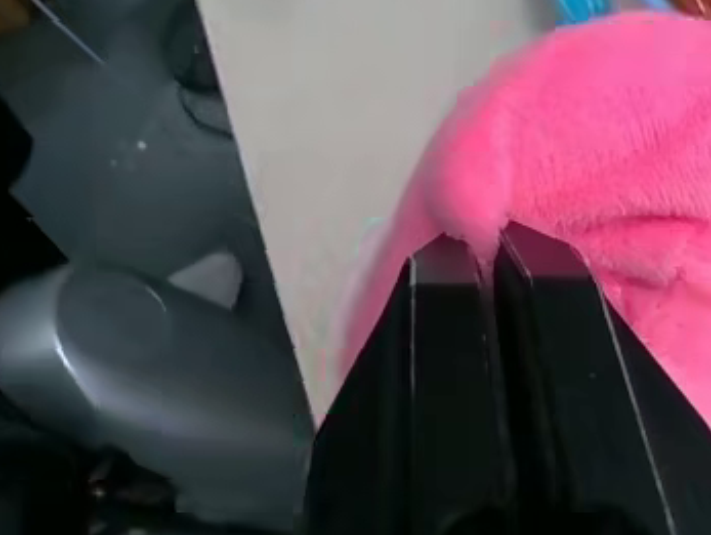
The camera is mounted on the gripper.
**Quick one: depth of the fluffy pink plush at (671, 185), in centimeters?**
9.7 cm.

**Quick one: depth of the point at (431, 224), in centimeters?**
10.1 cm.

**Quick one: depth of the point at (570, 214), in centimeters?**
9.9 cm.

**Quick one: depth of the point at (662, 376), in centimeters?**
6.8 cm.

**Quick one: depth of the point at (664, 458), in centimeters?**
6.2 cm.

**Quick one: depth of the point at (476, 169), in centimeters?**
9.8 cm.

